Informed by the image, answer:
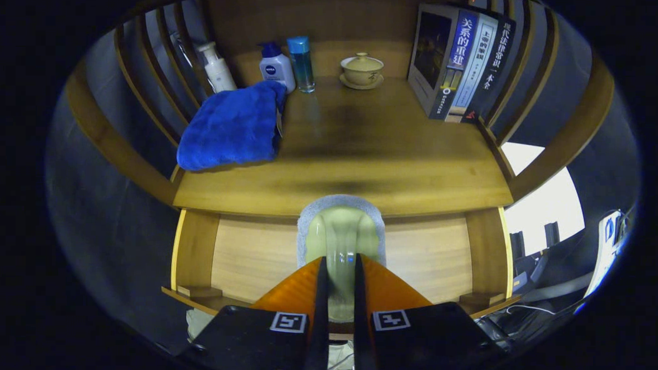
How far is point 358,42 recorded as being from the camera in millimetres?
322

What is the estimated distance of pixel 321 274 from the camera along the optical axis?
113 millimetres

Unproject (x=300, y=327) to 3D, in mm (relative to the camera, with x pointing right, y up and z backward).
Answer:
(-12, -62, -58)

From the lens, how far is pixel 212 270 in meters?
0.322

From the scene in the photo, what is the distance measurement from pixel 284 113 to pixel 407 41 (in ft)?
1.050

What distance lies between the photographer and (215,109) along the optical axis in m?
0.295

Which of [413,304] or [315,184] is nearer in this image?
[413,304]

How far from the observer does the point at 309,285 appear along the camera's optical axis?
10.2 cm

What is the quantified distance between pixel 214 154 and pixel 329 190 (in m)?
0.171

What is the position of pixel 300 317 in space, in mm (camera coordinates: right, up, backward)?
(-13, -61, -65)

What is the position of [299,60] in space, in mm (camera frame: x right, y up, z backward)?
(-58, 258, -303)

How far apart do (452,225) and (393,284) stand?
0.315 meters

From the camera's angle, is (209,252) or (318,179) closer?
(318,179)

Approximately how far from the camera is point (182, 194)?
0.279 metres

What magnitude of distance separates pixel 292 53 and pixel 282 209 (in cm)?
30.6

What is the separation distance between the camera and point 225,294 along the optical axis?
29.7 centimetres

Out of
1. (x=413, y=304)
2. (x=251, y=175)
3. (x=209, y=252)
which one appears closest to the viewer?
(x=413, y=304)

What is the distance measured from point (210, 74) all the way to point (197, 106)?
0.079m

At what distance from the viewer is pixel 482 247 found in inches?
10.53

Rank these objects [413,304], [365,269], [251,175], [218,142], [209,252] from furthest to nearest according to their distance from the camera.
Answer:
[209,252], [251,175], [218,142], [365,269], [413,304]

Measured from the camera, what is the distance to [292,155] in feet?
0.984

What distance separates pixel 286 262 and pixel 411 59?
21.43 inches

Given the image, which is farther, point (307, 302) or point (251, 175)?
point (251, 175)
